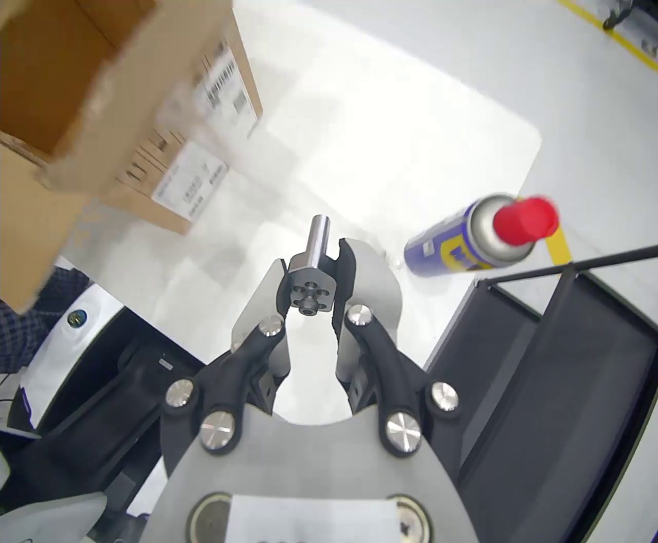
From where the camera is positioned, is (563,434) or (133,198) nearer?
(133,198)

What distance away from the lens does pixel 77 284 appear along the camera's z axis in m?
0.659

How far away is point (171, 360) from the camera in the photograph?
69.6 centimetres

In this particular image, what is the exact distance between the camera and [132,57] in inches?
6.70

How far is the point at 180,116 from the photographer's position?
25.6cm

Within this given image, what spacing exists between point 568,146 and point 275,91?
143.2 centimetres

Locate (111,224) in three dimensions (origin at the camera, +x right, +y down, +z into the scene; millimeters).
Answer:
(-328, -56, 379)

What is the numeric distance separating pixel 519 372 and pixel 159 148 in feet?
2.549

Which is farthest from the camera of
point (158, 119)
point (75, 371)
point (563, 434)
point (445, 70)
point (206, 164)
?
point (445, 70)

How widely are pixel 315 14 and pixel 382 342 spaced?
592 mm

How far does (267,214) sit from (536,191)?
48.81 inches

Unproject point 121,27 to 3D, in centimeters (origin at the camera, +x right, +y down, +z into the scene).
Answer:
(-29.0, -34.4, 32.6)

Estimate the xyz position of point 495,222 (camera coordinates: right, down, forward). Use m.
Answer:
(0.146, -0.030, 0.193)

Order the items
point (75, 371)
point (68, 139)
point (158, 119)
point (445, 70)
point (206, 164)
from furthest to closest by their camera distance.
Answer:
point (445, 70) > point (75, 371) > point (68, 139) > point (206, 164) > point (158, 119)

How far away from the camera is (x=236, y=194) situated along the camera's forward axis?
14.91 inches

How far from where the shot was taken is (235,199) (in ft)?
1.239

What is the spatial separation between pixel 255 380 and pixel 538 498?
82.4cm

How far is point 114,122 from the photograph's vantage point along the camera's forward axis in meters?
0.187

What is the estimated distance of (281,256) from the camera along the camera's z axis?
36.4 cm

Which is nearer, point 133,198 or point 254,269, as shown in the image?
point 133,198

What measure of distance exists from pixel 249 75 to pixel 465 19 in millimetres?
1577

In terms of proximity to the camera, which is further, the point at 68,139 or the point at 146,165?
the point at 68,139

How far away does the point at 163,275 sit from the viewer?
0.367 meters
